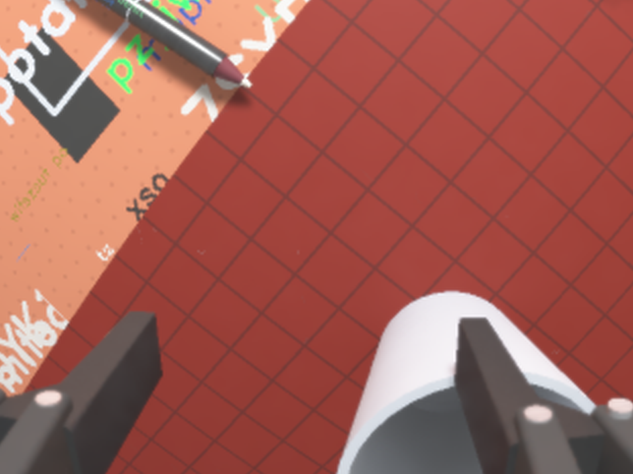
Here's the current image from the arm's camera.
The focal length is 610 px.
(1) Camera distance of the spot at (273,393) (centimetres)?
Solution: Maybe 24.9 cm.
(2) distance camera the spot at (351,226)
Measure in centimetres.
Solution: Close to 22.6 cm.
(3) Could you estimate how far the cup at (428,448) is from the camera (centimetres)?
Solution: Roughly 22.0 cm from the viewpoint.
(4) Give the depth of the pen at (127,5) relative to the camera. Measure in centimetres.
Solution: 20.1 cm.
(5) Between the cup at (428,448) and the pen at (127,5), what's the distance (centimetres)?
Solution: I get 19.9 cm.
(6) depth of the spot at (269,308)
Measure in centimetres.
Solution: Around 23.8 cm.
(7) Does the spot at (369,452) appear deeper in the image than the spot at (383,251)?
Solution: No
